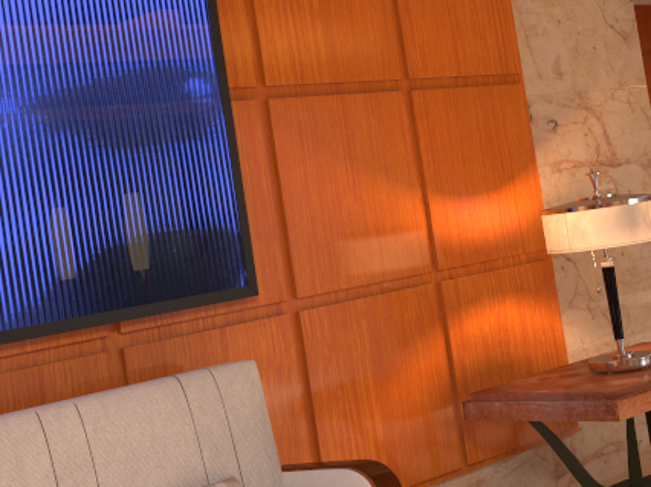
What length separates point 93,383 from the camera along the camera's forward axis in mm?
4406

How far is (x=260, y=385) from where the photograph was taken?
4549mm

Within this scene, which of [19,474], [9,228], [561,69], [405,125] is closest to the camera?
[19,474]

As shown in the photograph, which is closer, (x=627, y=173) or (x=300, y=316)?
(x=300, y=316)

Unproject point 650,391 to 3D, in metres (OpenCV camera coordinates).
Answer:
(1.18, 0.54, 5.01)

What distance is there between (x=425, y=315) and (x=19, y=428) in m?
2.06

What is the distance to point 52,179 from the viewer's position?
430 cm

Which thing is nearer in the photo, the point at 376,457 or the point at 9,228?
the point at 9,228

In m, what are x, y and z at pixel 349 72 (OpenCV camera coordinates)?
(0.09, -0.68, 5.34)

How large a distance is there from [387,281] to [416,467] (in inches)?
28.9

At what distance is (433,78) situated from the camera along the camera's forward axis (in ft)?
18.8

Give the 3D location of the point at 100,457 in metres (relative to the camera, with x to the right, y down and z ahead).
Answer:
(-0.67, 0.63, 4.05)

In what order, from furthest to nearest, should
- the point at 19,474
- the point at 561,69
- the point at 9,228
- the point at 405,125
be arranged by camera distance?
the point at 561,69
the point at 405,125
the point at 9,228
the point at 19,474

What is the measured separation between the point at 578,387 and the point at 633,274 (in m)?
1.63

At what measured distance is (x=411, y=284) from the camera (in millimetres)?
5510

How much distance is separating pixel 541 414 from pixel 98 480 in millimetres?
1824

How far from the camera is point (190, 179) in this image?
4682 mm

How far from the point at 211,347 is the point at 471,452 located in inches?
55.7

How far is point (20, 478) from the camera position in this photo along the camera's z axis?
3870 mm

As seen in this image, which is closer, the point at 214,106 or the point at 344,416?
the point at 214,106

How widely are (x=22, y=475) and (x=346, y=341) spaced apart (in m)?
1.65

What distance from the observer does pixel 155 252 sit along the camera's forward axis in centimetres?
455

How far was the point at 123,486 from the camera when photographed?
408cm
